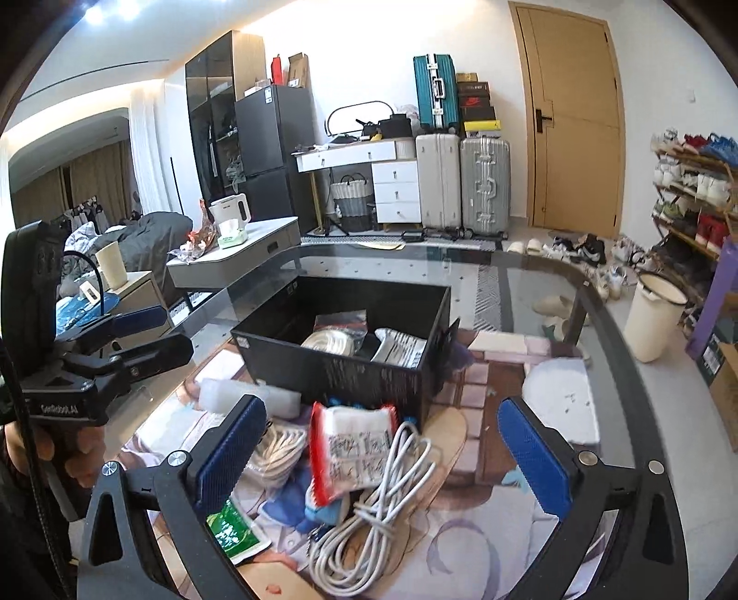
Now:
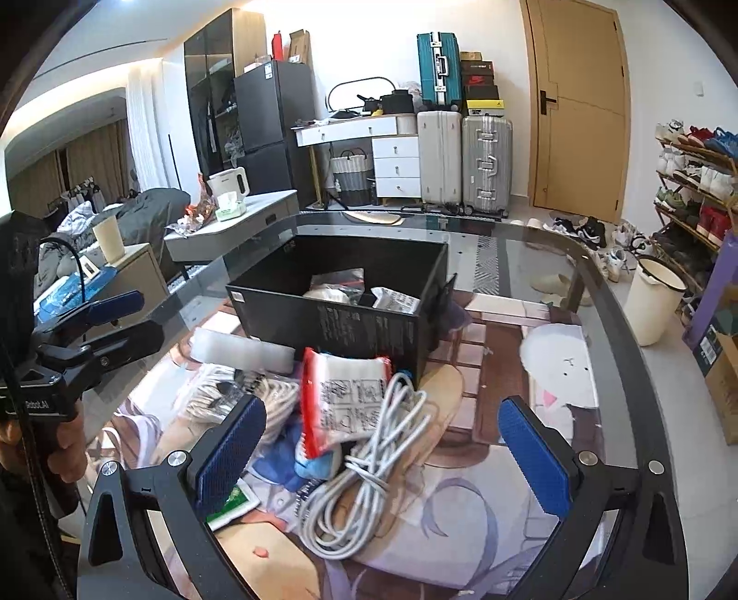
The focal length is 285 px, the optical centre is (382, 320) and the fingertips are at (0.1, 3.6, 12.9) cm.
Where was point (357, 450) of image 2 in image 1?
[365, 497]
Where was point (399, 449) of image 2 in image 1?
[405, 497]
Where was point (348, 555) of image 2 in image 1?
[358, 592]
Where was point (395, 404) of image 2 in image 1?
[401, 453]
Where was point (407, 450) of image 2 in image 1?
[413, 496]
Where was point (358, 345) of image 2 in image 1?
[363, 393]
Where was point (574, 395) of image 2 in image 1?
[576, 432]
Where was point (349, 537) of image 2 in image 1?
[359, 576]
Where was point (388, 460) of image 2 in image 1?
[394, 507]
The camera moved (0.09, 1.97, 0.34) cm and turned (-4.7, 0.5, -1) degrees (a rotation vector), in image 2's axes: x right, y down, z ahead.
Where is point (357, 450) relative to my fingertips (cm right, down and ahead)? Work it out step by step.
Same point in image 1: (365, 497)
Lens distortion: too large to triangulate
Depth ≈ 15.4 cm
Right of the camera ≈ -1.5 cm
Down from the camera ≈ 7.6 cm
From the fingertips = (right, down, depth) - fingertips = (-1.5, 7.6, 15.4) - (0.1, 3.6, 12.9) = (-1.6, 4.0, 2.5) cm
Between the fingers? no
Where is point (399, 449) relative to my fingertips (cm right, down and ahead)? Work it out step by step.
Same point in image 1: (405, 497)
Lens distortion: too large to triangulate
Depth ≈ 14.9 cm
Right of the camera ≈ 0.9 cm
Down from the camera ≈ 7.3 cm
From the fingertips = (right, down, depth) - fingertips = (0.9, 7.3, 14.9) - (0.1, 3.6, 12.9) = (0.8, 3.7, 2.0) cm
Between the fingers? no
